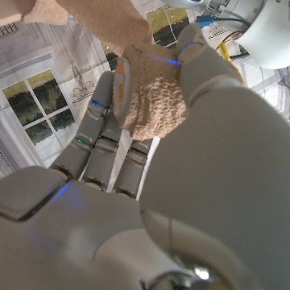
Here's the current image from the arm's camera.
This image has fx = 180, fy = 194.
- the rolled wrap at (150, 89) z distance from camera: 9.8 centimetres
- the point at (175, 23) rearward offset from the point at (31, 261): 65.0 centimetres
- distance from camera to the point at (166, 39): 69.2 centimetres
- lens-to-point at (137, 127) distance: 10.9 centimetres
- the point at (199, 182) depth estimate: 5.3 centimetres
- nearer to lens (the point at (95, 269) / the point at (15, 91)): the point at (95, 269)
